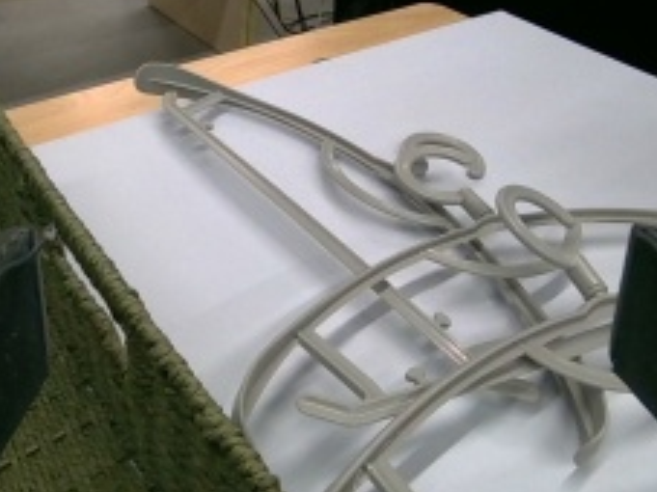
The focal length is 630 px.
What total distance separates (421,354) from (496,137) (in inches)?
9.84

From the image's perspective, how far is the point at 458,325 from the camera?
14.48 inches

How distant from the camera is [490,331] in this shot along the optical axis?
0.37m

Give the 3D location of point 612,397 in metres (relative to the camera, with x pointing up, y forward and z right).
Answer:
(-0.078, 0.344, 0.145)

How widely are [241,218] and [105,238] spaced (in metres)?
0.09

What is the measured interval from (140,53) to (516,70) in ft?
4.78

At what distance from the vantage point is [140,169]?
0.43 m

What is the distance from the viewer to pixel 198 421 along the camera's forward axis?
0.552 ft

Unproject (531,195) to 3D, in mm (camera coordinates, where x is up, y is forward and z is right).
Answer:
(31, 393, 121)

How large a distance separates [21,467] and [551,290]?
1.008 feet

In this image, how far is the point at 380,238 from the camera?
414 millimetres

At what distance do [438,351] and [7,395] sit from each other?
292 mm

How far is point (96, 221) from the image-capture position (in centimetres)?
38.9

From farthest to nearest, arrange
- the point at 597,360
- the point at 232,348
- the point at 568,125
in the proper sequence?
the point at 568,125, the point at 597,360, the point at 232,348

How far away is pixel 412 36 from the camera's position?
0.67 metres

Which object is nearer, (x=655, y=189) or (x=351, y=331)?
(x=351, y=331)

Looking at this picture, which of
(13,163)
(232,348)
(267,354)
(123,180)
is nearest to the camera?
(13,163)

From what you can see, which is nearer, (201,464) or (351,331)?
(201,464)

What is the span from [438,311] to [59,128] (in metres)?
0.33

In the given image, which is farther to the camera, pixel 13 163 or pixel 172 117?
pixel 172 117

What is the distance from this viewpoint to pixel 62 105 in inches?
20.05

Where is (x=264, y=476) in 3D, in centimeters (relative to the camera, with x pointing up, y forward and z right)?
(-5.7, 15.7, -1.6)

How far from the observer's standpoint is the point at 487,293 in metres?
0.39
